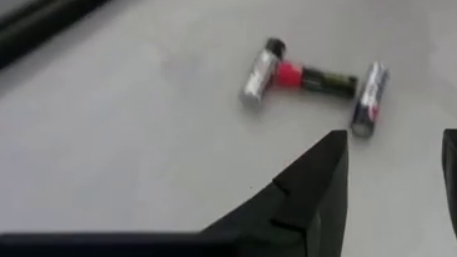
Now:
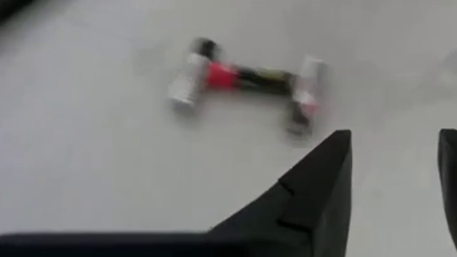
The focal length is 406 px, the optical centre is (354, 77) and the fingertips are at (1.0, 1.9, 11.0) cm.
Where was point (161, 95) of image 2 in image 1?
[230, 90]
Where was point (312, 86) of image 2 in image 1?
[376, 90]
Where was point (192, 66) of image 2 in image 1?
[264, 64]
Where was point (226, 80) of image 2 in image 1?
[292, 79]
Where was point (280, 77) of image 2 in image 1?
[345, 80]
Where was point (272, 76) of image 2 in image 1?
[337, 78]
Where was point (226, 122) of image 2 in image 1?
[290, 120]
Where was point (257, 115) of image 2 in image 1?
[321, 114]
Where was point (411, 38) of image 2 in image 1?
out of view
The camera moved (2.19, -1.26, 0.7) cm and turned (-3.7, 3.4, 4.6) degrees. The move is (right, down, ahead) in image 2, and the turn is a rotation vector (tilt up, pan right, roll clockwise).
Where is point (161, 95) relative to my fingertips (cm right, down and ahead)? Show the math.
Same point in image 1: (230, 90)
Lens distortion: small
With the camera's turn undone = (230, 90) rotated by (3.7, -3.4, -4.6) degrees = (204, 75)
Disparity in x = 204 − 161 = 43 px
Pixels from centre = 204 − 354 = -150 px
Depth = (focal length × move right − pixels from centre × move ahead) ÷ disparity = (406 × 2.19 − (-150) × 0.7) ÷ 43 = (889.14 − (-105)) ÷ 43 = 994.14 ÷ 43 = 23.1 cm
Right of the camera = (x − centre x) × depth ÷ focal length = (161 − 354) × 23.1 ÷ 406 = -11.0 cm
Down from the camera = (y − centre y) × depth ÷ focal length = (95 − 77) × 23.1 ÷ 406 = 1.0 cm
Offset = (right, down, depth) − fingertips = (-11.0, 1.0, 23.1) − (1.0, 1.9, 11.0) = (-12.0, -0.9, 12.1) cm
Between the fingers? no
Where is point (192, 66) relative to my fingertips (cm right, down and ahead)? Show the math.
Same point in image 1: (264, 64)
Lens distortion: small
With the camera's turn undone = (264, 64) rotated by (3.7, -3.4, -4.6) degrees = (236, 46)
Disparity in x = 236 − 192 = 44 px
Pixels from centre = 236 − 354 = -118 px
Depth = (focal length × move right − pixels from centre × move ahead) ÷ disparity = (406 × 2.19 − (-118) × 0.7) ÷ 44 = (889.14 − (-82.6)) ÷ 44 = 971.74 ÷ 44 = 22.1 cm
Right of the camera = (x − centre x) × depth ÷ focal length = (192 − 354) × 22.1 ÷ 406 = -8.8 cm
Down from the camera = (y − centre y) × depth ÷ focal length = (66 − 77) × 22.1 ÷ 406 = -0.6 cm
Offset = (right, down, depth) − fingertips = (-8.8, -0.6, 22.1) − (1.0, 1.9, 11.0) = (-9.8, -2.5, 11.1) cm
Between the fingers? no
